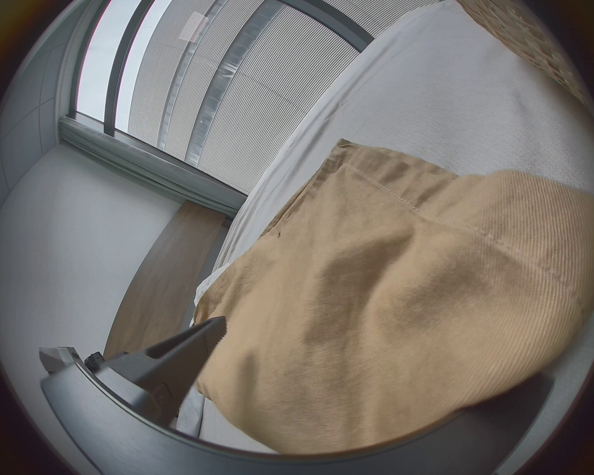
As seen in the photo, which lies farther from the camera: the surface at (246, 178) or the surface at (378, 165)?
The surface at (246, 178).
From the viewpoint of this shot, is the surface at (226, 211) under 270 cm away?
Yes.
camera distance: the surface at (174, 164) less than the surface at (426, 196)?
No.
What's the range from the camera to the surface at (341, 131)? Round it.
20 cm.
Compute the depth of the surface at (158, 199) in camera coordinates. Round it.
113 cm.
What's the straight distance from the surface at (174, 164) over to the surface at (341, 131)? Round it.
138 cm.
